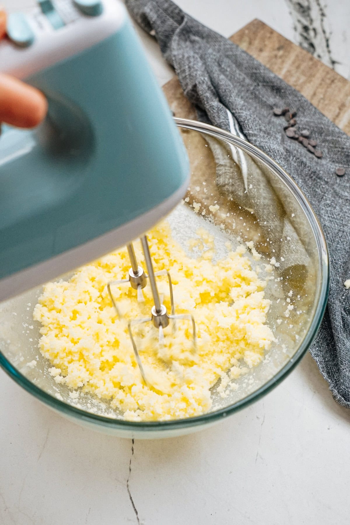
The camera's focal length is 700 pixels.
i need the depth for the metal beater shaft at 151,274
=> 0.452 meters
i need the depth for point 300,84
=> 0.653 meters
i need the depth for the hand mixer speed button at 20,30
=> 0.333 meters
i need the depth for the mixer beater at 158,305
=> 0.495 meters
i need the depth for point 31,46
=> 0.333 meters
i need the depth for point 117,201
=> 0.370 meters
